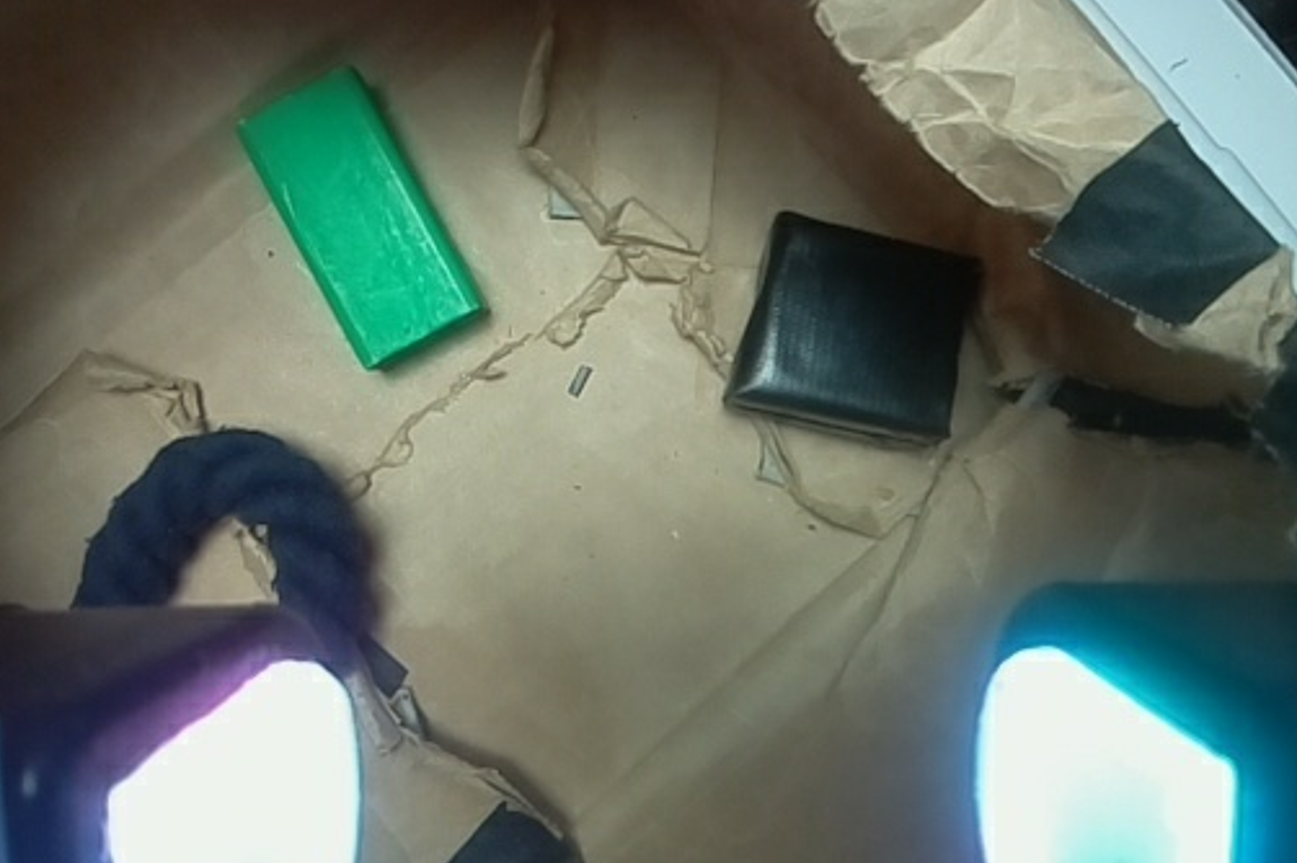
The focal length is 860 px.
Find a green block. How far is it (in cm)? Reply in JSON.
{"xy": [370, 236], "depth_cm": 19.4}
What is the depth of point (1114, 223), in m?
0.112
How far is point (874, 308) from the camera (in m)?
0.190
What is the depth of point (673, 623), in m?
0.205
